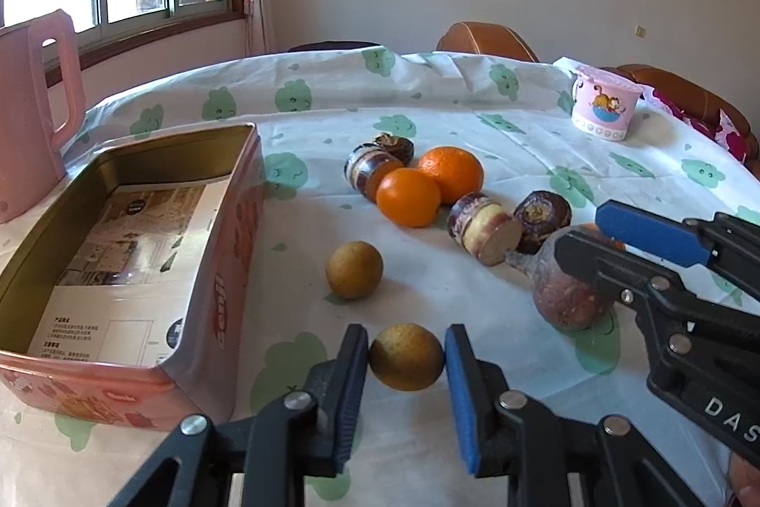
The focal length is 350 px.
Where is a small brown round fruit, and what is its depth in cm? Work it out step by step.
Position in the image: (407, 362)
Edges: (406, 322), (406, 391)
Span in the image = 391 - 322 = 69 px
Real span ≈ 2.4 cm
Distance = focal length * real span / span in the image = 350 * 2.4 / 69 = 12.2 cm
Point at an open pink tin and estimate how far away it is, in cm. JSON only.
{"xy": [234, 223], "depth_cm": 16.0}
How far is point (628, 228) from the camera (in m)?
0.138
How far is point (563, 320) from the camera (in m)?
0.148
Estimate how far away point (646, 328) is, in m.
0.087
